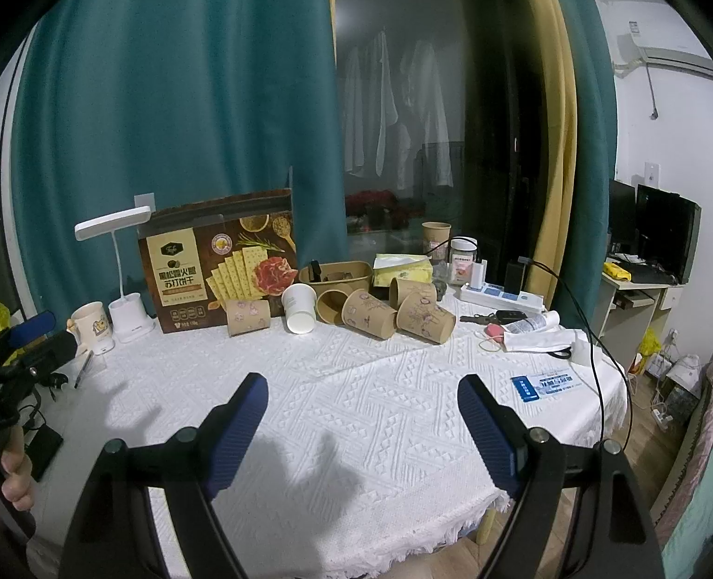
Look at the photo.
how far apart point column 115, row 310 and point column 206, row 390
(Unit: m) Use a full sentence.
=> distance from point column 115, row 310 to point column 206, row 390 is roughly 0.360 meters
What is the depth value of point column 386, row 364 in m? Use a full sentence.
=> Seen from the camera, point column 386, row 364 lies at a depth of 0.439 meters.
How far into the scene is point column 241, row 361, counting from the camera in m? Use a full sentence.
=> Along the camera's viewing axis, point column 241, row 361 is 0.456 meters out.
Which of point column 115, row 310 and point column 574, row 353 is at the greater distance from the camera? Use a full sentence.
=> Measured from the camera, the farther of point column 115, row 310 and point column 574, row 353 is point column 115, row 310.
Okay, point column 292, row 175 versus point column 221, row 450: which one's closer to the camera? Use a full sentence.
=> Out of point column 292, row 175 and point column 221, row 450, closest to the camera is point column 221, row 450.
Depth to point column 206, row 390, please. (Unit: m) Use a full sentence.
=> Point column 206, row 390 lies at roughly 0.381 meters from the camera.
Find the distance between point column 386, row 364 and point column 221, row 450. (Unit: m) Use a full sentence.
=> The distance of point column 386, row 364 from point column 221, row 450 is about 0.388 meters.
